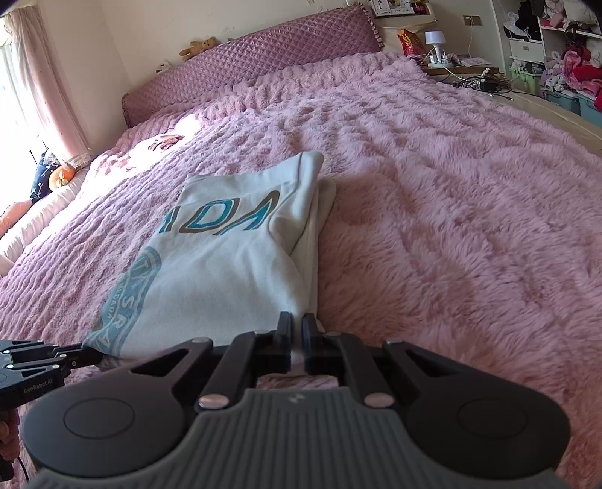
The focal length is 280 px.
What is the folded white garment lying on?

A fluffy pink bedspread

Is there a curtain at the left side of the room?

Yes, there is.

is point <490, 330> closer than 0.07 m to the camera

No.

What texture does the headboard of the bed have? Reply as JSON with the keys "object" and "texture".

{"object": "headboard", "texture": "quilted"}

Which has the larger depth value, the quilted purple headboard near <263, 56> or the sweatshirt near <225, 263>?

The quilted purple headboard.

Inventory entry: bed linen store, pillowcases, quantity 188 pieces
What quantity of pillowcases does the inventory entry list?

The entry lists 188 pieces.

